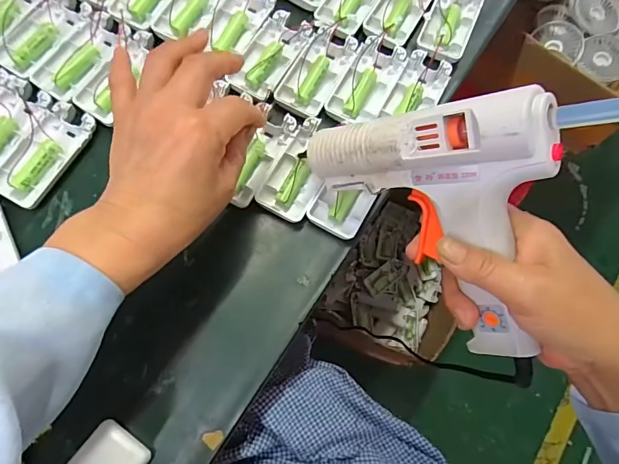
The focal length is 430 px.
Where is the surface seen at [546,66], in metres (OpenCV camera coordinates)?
(0.330, -0.230, 0.594)

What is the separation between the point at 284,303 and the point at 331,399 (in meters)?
0.154

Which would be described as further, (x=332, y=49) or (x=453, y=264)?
(x=332, y=49)

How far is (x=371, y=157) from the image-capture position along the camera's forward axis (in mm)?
290

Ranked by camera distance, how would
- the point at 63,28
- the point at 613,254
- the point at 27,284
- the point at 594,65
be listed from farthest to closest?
the point at 613,254 → the point at 594,65 → the point at 63,28 → the point at 27,284

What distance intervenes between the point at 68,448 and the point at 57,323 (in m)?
0.157

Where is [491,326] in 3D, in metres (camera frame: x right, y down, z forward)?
(0.118, 0.061, 0.276)

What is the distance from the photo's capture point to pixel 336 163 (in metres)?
0.313

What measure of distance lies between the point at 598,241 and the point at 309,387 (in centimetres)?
97.7

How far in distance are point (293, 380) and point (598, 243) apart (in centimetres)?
99.2

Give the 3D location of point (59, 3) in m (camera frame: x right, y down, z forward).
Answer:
(-0.238, -0.218, 0.405)

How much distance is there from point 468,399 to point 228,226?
2.862 ft

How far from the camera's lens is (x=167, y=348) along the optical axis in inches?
13.26

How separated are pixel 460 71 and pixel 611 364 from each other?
29.8 cm

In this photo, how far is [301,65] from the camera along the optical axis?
39.9 cm

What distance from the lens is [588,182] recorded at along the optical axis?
1.164 m

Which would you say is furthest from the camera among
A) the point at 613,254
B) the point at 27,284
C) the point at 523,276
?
the point at 613,254

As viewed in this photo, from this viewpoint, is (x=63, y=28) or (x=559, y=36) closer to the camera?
(x=63, y=28)

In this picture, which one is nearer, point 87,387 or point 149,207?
point 149,207

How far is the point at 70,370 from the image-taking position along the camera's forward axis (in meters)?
0.235

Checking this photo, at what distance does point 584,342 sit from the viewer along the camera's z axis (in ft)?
0.764

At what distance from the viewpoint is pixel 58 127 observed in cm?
37.9

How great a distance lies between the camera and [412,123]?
267mm
